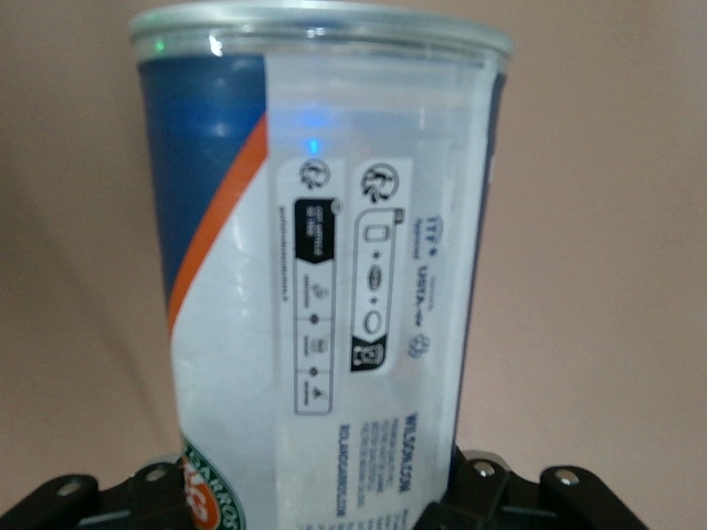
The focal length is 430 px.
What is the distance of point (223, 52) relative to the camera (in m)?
0.07

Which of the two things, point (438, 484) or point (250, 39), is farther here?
point (438, 484)

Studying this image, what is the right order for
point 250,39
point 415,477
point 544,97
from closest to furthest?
point 250,39
point 415,477
point 544,97

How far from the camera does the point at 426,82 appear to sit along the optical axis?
0.251 ft

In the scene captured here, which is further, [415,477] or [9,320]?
[9,320]

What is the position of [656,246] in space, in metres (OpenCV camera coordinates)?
(0.189, -0.013, 0.266)

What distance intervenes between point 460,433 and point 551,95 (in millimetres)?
219

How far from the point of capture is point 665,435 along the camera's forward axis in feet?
0.89

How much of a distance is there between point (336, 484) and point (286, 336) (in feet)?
0.11

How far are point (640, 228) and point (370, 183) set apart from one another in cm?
25.8

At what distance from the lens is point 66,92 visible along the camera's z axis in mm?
260

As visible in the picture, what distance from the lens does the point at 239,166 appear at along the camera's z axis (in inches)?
2.93

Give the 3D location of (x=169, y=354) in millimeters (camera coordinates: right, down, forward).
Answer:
(-116, 55, 266)

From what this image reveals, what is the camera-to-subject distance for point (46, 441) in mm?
266

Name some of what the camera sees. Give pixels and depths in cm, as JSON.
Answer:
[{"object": "can", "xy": [319, 254], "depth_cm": 7.9}]

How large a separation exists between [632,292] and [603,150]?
0.297 feet

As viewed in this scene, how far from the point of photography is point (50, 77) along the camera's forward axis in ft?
0.85

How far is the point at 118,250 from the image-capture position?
0.26m
